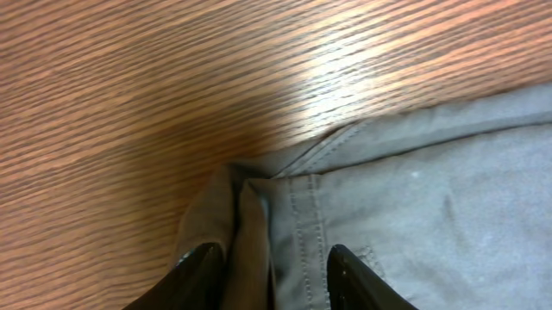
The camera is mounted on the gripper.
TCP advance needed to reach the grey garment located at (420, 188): 4.5 centimetres
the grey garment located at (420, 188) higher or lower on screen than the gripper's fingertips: higher
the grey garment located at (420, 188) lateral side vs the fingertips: right
